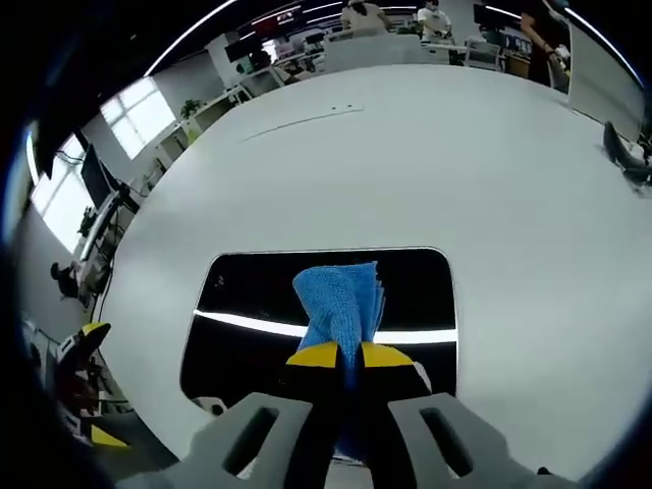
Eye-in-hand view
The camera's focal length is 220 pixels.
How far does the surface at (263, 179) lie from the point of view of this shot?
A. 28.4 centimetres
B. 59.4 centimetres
A.
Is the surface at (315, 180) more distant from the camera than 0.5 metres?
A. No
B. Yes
A.
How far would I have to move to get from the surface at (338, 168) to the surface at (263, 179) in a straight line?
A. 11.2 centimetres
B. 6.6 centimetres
A.
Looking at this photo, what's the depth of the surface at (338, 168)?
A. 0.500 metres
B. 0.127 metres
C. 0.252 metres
C.
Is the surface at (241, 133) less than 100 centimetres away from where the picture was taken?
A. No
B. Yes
B.
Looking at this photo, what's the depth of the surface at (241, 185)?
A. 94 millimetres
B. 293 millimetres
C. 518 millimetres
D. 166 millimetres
B.
